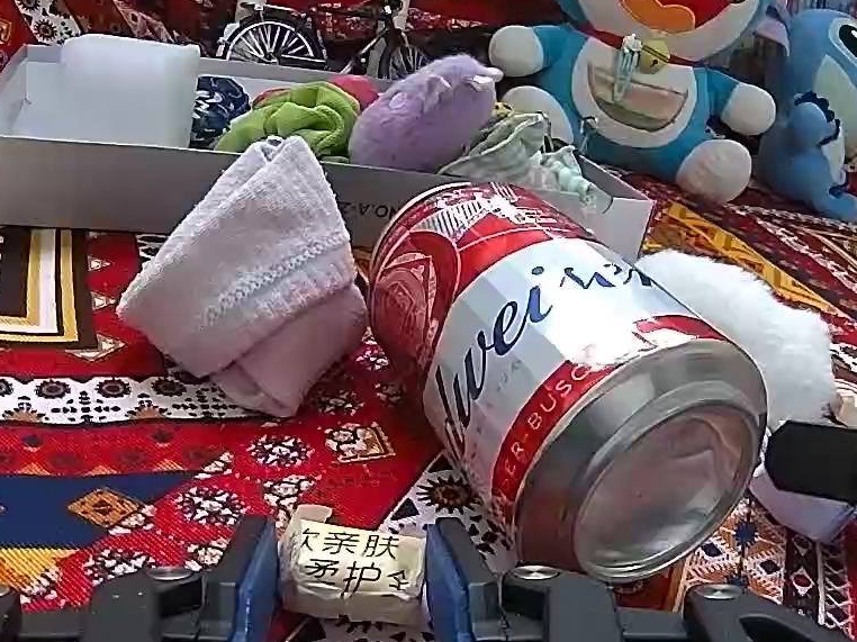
Tell me the width of the lilac cloth near (252, 297) in the real world.
Answer: ~58 millimetres
depth of the green scrunchie
Answer: ~346 millimetres
what depth is the purple plush at
Answer: ~332 millimetres
How far into the scene is the lilac cloth near (252, 297), counting from the camera?
Answer: ~218 millimetres
